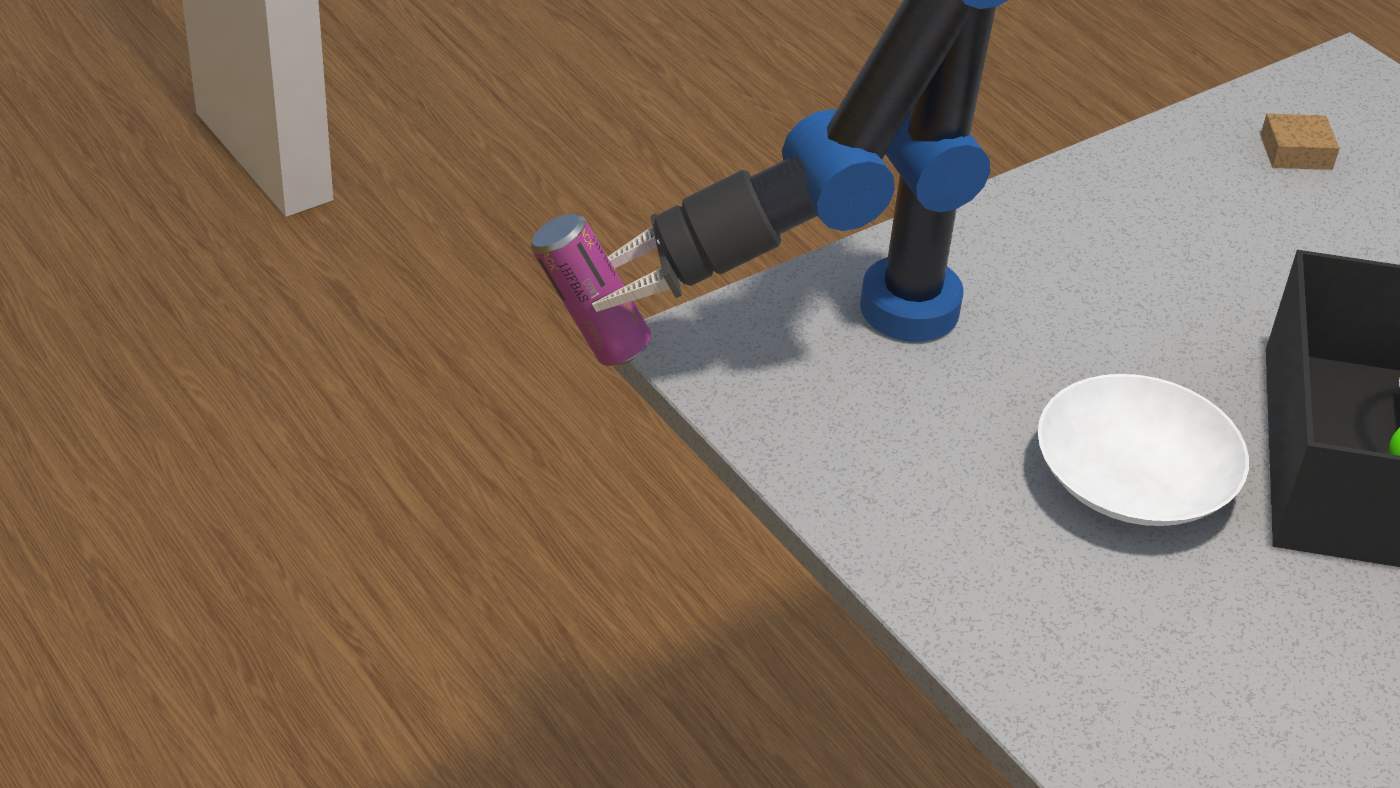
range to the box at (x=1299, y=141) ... 2.21 m
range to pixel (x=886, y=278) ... 1.99 m
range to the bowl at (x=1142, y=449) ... 1.89 m
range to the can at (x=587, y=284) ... 1.82 m
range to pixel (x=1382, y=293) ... 1.94 m
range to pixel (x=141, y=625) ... 2.91 m
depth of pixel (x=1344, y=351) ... 1.99 m
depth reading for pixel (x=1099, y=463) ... 1.88 m
